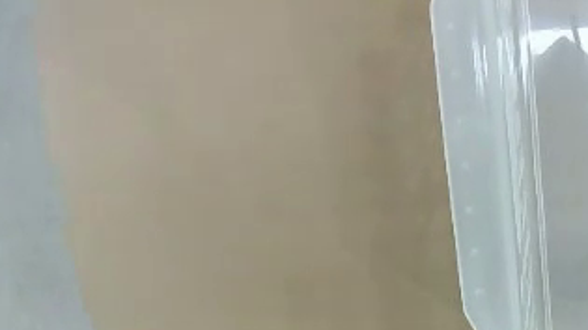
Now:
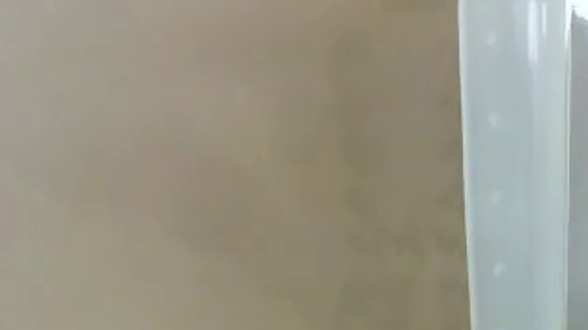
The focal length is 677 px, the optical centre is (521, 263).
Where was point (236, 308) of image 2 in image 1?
[293, 266]
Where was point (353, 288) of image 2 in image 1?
[384, 243]
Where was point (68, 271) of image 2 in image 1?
[156, 246]
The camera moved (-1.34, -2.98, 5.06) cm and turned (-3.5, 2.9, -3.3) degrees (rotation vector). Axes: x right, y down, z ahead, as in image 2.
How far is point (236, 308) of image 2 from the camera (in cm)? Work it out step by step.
Same point in image 1: (293, 266)
Lens distortion: too large to triangulate
Depth by eye ~ 17.2 cm
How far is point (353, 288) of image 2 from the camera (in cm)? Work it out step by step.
Same point in image 1: (384, 243)
Lens distortion: small
Corrected for the turn = (384, 243) rotated by (3.5, -2.9, 3.3) degrees = (350, 192)
Shift in y = 192 - 288 = -96 px
Pixels from centre = 192 - 263 = -71 px
Depth = (focal length * move down - pixels from centre * move ahead) / shift = (677 * (-2.98) - (-71) * 5.06) / (-96) = (-2017.46 - (-359.26)) / (-96) = -1658.2 / (-96) = 17.3 cm
